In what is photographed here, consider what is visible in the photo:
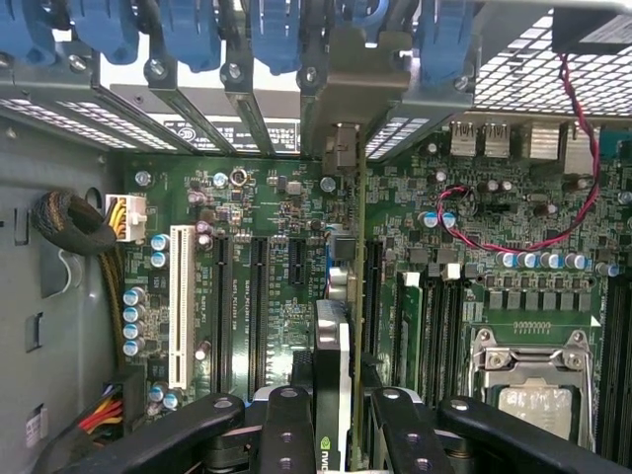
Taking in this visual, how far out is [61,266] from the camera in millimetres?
168

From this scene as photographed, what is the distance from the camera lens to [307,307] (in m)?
0.217

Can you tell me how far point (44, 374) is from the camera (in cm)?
16.1

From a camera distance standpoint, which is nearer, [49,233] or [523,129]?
[49,233]

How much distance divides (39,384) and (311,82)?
0.528 ft

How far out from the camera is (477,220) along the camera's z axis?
0.218 metres

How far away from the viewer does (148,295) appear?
0.211m

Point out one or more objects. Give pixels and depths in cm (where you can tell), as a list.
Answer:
- motherboard (268, 197): 21.4 cm
- gpu (334, 341)
- graphics card (334, 374)
- bracket (357, 87): 10.3 cm

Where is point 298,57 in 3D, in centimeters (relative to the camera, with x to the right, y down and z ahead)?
(-0.4, -4.6, 9.7)

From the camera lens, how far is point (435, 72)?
0.097 meters

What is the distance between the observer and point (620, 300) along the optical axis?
0.729 ft

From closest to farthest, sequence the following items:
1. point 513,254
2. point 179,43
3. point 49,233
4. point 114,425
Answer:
point 179,43, point 49,233, point 114,425, point 513,254

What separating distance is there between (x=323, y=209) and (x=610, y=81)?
13.4 cm

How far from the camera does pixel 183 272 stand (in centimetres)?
20.3

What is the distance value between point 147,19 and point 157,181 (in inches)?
4.93

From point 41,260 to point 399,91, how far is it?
0.152 meters

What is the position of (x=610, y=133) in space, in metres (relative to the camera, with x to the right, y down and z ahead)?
(0.158, -0.057, 0.205)

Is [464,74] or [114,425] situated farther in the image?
[114,425]
